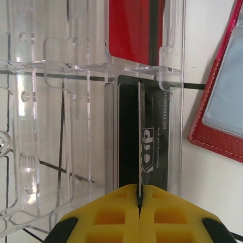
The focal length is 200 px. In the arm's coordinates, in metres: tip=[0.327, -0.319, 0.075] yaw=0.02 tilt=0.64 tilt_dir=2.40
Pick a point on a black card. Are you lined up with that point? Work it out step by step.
Black card: pixel (153, 152)
Going straight down, the gripper lands at: (179, 166)
Error right in the image: about -0.009 m
Error up in the image: about 0.014 m
Image right, in the arm's axes = (cos(yaw), sin(yaw)) = (cos(0.02), sin(0.02)) = (1.000, 0.020)
Image up, in the arm's axes = (-sin(yaw), cos(yaw)) = (-0.020, 1.000)
Move = error right * image right + error up * image up = -0.009 * (1.000, 0.020) + 0.014 * (-0.020, 1.000) = (-0.009, 0.014) m
Goal = tip + move = (0.327, -0.319) + (-0.009, 0.014) = (0.318, -0.305) m
Length of the move = sqrt((-0.009)^2 + 0.014^2) = 0.017 m
Lined up (within 0.02 m)? 0.017 < 0.02, so yes
